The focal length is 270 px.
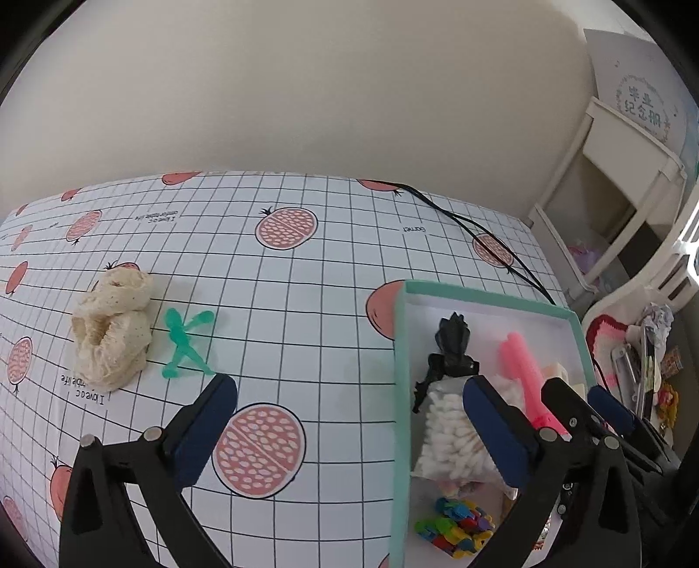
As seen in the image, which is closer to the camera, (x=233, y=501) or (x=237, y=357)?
(x=233, y=501)

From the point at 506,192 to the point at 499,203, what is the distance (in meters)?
0.029

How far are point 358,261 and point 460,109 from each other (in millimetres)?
305

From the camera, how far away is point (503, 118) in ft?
0.998

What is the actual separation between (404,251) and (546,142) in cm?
37.6

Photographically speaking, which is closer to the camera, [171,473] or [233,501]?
[171,473]

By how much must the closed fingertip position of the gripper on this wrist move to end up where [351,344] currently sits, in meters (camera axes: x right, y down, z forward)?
(0.003, -0.001, 0.076)

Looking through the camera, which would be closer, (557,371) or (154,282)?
(557,371)

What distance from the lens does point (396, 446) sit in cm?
16.2

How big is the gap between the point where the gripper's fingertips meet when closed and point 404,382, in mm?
56

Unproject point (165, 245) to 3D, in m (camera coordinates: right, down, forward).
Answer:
(-0.193, -0.058, 0.232)

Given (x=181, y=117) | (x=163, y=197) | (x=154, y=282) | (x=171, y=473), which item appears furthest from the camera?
(x=181, y=117)

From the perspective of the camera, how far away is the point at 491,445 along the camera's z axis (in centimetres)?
7.5

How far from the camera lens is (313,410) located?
6.80 inches

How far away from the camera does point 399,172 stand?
41.0cm

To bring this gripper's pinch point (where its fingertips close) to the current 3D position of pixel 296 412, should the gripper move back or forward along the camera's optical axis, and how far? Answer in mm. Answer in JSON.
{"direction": "forward", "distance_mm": 39}

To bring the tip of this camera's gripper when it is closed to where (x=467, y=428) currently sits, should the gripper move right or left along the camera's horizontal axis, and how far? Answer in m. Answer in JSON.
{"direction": "right", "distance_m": 0.063}

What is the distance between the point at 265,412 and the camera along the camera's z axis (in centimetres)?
16.6

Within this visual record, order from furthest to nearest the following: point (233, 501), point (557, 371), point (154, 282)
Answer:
point (154, 282), point (557, 371), point (233, 501)

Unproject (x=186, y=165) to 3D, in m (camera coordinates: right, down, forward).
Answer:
(-0.287, -0.238, 0.370)

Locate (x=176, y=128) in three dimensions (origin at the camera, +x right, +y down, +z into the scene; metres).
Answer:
(-0.286, -0.286, 0.310)

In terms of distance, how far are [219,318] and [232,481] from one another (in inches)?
4.95

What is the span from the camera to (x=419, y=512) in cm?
13.7

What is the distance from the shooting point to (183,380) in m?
0.165

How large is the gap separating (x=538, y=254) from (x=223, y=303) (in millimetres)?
420

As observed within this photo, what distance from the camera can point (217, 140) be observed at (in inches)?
13.58

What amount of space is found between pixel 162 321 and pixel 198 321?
0.147 ft
